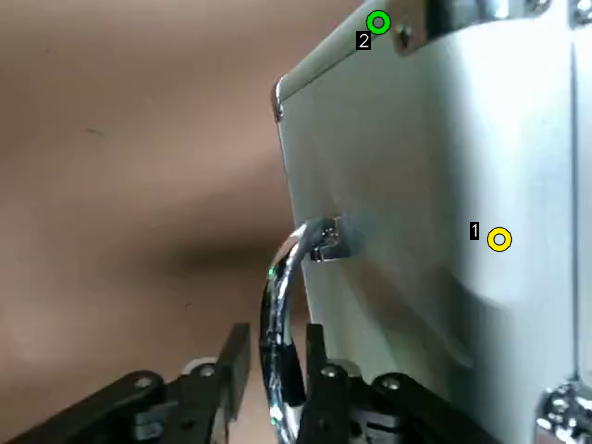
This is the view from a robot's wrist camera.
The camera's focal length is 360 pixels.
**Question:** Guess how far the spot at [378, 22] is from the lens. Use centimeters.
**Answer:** Approx. 10.5 cm

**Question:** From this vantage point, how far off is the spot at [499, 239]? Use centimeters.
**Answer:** Approx. 8.9 cm

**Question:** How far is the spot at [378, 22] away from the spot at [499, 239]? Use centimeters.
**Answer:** Approx. 7.1 cm

